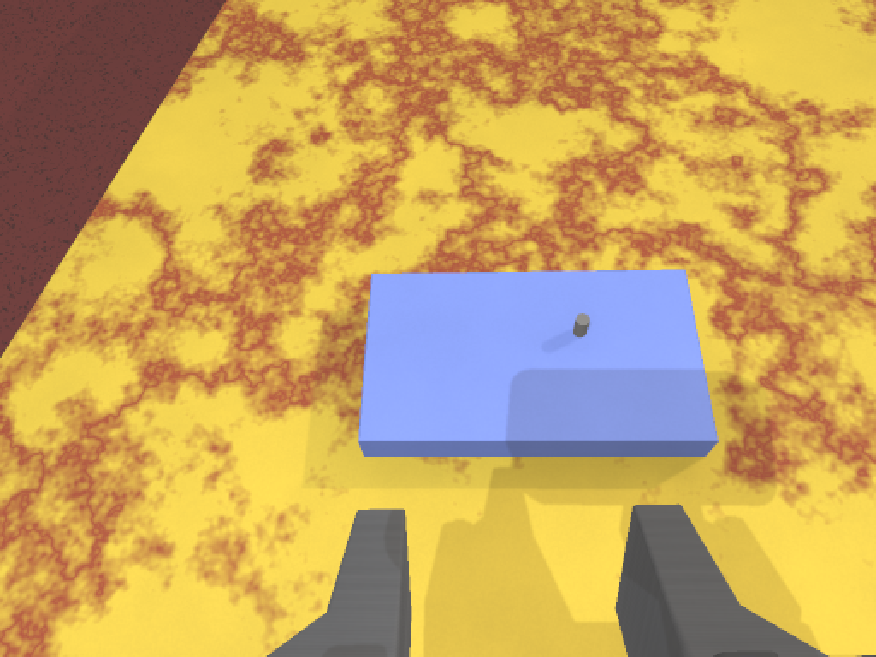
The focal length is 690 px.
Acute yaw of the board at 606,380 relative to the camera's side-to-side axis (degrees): 1
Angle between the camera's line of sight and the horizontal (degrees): 60
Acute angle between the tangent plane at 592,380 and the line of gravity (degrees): 90
